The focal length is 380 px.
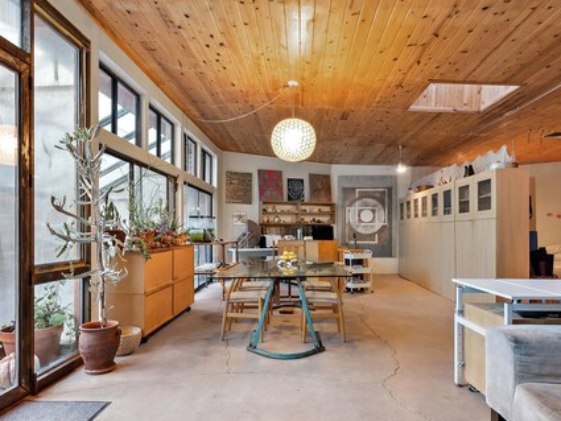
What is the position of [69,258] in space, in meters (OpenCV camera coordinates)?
(-1.82, 0.42, 3.19)

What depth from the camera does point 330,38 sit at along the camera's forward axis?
11.6ft

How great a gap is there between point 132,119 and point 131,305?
90.1 inches

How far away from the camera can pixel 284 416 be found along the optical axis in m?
2.16

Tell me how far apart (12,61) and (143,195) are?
2625mm

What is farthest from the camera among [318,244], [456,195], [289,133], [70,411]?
[318,244]

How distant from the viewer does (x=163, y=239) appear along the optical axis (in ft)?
14.1

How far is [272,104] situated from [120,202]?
2.45m

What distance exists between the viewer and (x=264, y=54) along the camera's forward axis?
3864mm

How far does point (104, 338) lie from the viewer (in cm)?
285

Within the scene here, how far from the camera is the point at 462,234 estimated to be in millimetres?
5736

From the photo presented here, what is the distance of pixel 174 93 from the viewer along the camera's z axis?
520 centimetres

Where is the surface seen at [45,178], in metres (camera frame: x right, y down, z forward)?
(-1.90, -0.25, 3.02)

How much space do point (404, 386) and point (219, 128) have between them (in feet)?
18.0

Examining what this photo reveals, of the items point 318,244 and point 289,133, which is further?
point 318,244

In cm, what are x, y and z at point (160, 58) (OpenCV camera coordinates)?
(-129, -161, 411)

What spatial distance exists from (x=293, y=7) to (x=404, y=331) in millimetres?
3378

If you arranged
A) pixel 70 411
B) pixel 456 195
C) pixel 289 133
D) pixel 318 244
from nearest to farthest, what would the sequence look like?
pixel 70 411 → pixel 289 133 → pixel 456 195 → pixel 318 244

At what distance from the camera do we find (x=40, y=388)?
2.55 meters

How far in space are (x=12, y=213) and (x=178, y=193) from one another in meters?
3.34

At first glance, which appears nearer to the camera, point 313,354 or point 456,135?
point 313,354

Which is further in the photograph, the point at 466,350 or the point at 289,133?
the point at 289,133

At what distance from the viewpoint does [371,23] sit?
3260 millimetres
